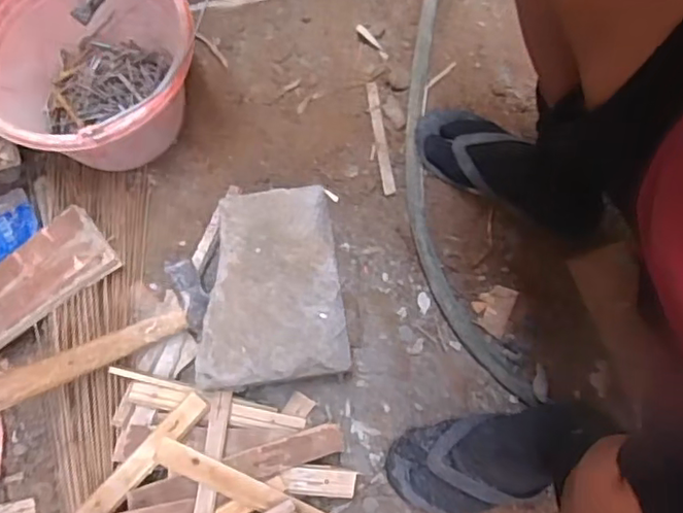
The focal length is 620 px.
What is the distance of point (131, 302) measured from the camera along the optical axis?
76.7 centimetres

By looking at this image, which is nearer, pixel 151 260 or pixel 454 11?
pixel 151 260

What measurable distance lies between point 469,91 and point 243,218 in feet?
1.297

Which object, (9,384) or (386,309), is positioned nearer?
(9,384)

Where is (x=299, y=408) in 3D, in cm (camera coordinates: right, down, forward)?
(-4.9, 17.5, 71.4)

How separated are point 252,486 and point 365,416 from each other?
165 millimetres

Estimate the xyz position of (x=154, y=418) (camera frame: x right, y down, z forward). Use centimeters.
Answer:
(-21.5, 18.6, 70.7)

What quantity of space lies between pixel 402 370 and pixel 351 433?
9.8cm

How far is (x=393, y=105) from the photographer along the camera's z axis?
33.96 inches

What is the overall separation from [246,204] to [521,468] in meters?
0.417

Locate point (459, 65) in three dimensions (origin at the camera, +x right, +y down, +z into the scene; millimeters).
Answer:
(169, -273, 895)

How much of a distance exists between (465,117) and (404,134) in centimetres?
8.4

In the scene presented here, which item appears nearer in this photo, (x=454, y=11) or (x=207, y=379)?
(x=207, y=379)

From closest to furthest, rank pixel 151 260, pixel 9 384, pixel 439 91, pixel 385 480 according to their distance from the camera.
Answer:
pixel 9 384 < pixel 385 480 < pixel 151 260 < pixel 439 91

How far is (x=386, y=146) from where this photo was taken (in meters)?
0.858

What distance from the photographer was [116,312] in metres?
0.761

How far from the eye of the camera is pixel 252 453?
0.653 meters

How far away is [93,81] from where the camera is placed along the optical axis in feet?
2.618

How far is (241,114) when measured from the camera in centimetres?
84.2

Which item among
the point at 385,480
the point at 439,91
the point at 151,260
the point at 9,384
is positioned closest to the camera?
the point at 9,384

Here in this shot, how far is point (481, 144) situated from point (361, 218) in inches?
7.31

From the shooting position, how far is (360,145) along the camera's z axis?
85.8 cm

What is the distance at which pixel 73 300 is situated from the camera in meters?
0.746
